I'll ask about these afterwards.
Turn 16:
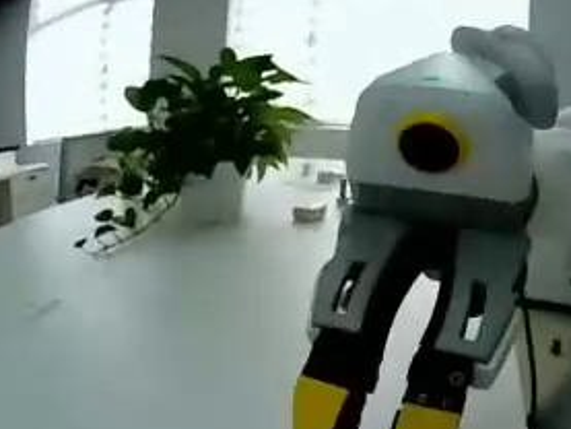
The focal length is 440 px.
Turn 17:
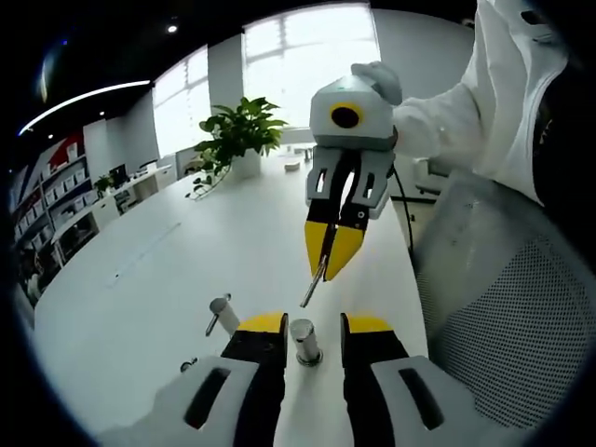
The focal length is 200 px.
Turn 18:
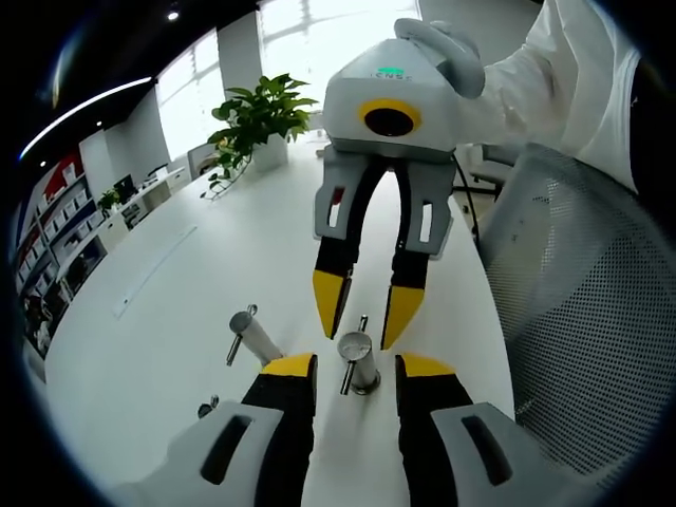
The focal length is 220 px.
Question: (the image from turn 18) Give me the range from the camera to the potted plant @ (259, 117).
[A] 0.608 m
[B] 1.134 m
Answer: [A]

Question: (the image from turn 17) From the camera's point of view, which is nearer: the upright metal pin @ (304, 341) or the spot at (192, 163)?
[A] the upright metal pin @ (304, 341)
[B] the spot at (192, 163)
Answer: [A]

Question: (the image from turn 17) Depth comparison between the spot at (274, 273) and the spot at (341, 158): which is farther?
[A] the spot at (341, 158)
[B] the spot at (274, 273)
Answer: [B]

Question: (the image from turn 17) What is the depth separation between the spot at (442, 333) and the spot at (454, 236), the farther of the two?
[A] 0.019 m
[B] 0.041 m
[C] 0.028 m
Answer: [B]

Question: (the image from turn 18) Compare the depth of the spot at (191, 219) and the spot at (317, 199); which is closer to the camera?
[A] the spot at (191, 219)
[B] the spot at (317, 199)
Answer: [B]

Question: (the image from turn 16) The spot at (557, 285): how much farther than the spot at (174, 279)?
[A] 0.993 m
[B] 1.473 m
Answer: [B]

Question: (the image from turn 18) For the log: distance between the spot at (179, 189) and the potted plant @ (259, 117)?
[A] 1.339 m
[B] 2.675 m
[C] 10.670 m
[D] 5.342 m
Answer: [B]

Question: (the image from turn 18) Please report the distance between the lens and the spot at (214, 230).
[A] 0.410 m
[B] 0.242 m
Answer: [A]

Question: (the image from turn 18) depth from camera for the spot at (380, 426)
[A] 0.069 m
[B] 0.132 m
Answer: [B]

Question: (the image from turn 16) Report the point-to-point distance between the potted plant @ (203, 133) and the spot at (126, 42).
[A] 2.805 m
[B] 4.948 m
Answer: [A]

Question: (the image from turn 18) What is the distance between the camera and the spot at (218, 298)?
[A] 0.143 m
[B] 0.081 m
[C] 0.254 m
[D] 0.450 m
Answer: [C]

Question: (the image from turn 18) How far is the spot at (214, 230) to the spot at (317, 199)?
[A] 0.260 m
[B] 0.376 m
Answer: [B]

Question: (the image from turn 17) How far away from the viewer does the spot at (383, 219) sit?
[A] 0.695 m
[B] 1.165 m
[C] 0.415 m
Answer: [C]

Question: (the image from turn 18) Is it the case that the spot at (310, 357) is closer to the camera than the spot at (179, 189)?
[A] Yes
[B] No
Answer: [A]

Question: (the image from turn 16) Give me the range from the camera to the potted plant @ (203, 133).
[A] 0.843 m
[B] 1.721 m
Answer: [A]

